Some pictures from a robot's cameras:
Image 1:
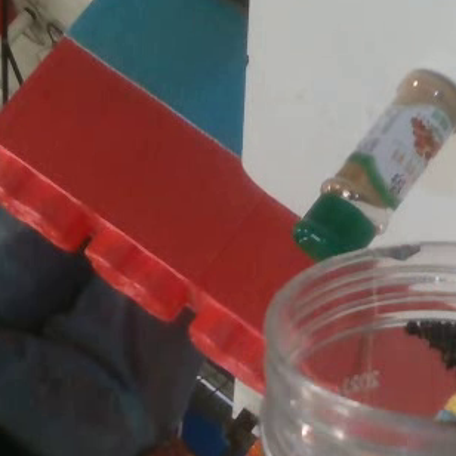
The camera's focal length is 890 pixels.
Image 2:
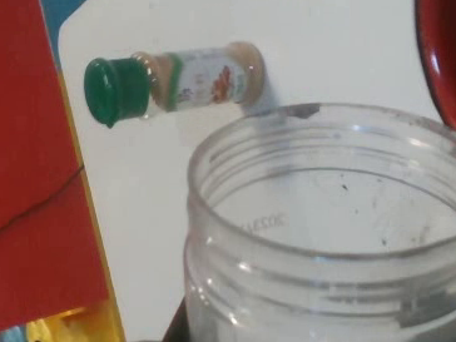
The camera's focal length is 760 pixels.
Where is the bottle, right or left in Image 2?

left

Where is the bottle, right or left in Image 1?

right

